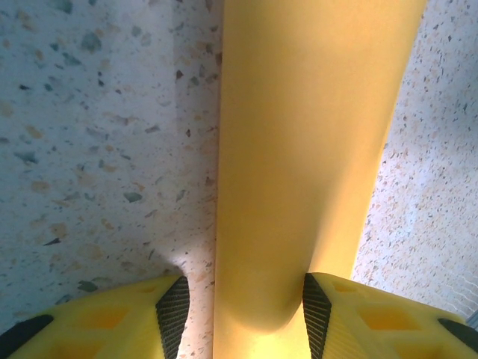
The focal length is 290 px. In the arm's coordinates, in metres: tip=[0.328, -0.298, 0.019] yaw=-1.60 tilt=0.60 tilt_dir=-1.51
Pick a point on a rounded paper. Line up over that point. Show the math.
Rounded paper: pixel (306, 134)
Where the gripper would land: (241, 284)
Gap right in the image ≈ 0.017 m
Gap up in the image ≈ 0.049 m
Image right, in the arm's axes = (cos(yaw), sin(yaw)) = (cos(-1.60), sin(-1.60)) = (-0.029, -1.000)
Image up, in the arm's axes = (-sin(yaw), cos(yaw)) = (1.000, -0.029)
Move = gap right · image right + gap up · image up = 0.017 · (-0.029, -1.000) + 0.049 · (1.000, -0.029) = (0.049, -0.018) m
Target = tip + move = (0.328, -0.298) + (0.049, -0.018) = (0.377, -0.316) m
Length of the move = √(0.049² + (-0.018)²) = 0.052 m
Lined up to begin with (within 0.02 m)? 0.052 ≥ 0.02, so no
